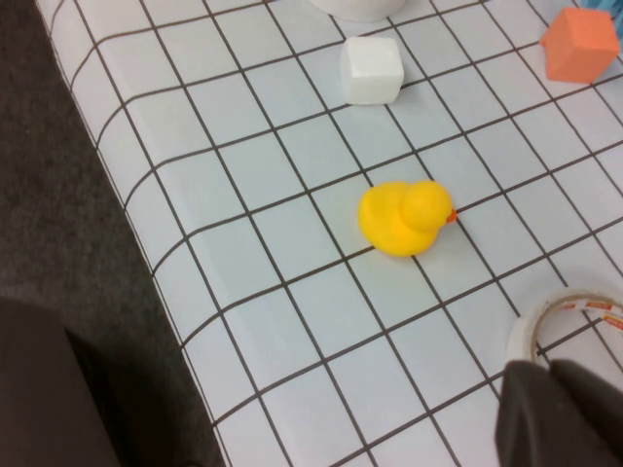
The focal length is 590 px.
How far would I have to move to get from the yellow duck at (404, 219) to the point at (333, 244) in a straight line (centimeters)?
4.7 centimeters
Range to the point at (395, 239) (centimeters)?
Close to 35.3 centimeters.
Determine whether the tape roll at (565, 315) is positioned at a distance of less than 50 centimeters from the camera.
yes
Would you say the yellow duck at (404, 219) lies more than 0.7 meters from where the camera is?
no
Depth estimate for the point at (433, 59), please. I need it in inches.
I'd estimate 17.0 inches.
